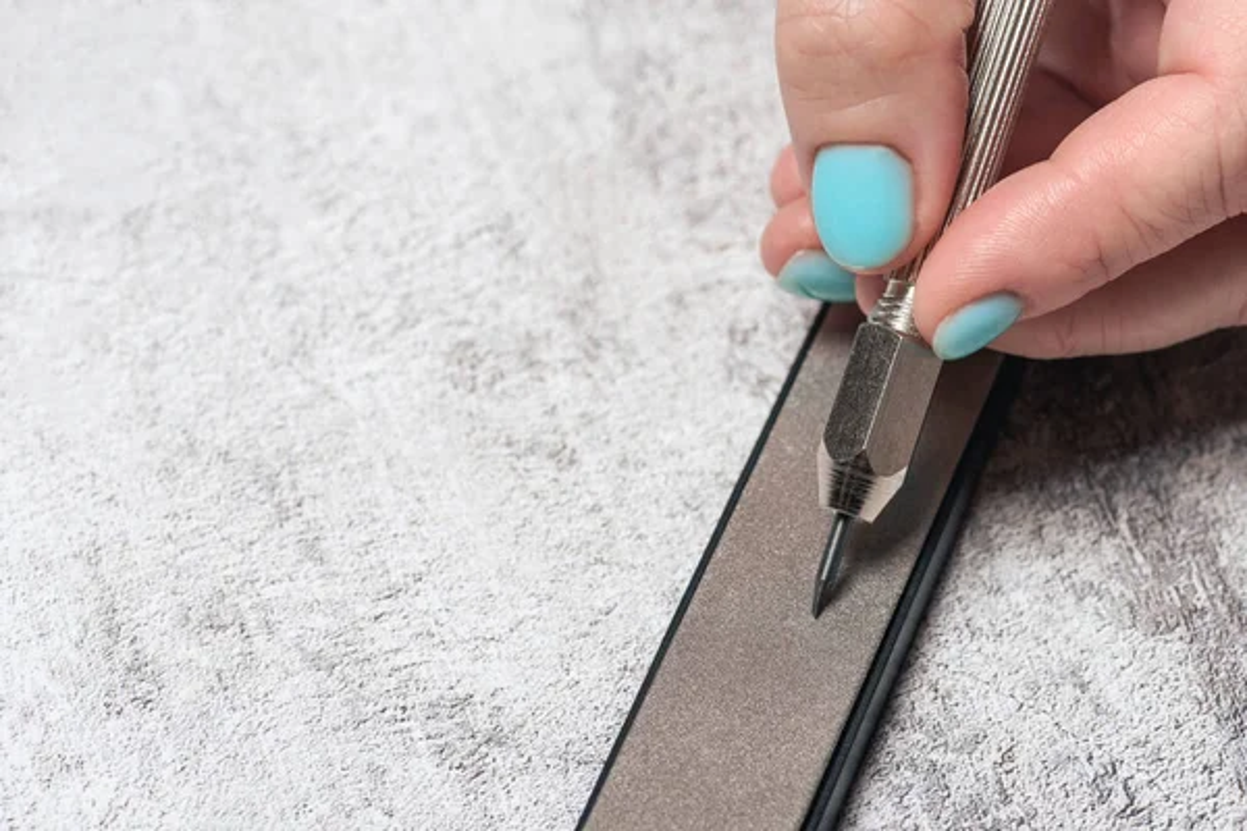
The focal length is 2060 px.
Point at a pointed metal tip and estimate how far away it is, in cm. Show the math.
Location: (830, 561)
Edges: (815, 618), (842, 514)
Size in pixels = sqrt((842 - 815)^2 + (618 - 514)^2) = 107 px
True size ≈ 1.2 cm
Depth = focal length * true size / size in pixels = 2060 * 1.2 / 107 = 23.1 cm
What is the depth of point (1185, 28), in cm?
22.1
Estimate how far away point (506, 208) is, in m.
0.27
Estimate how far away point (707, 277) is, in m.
0.26
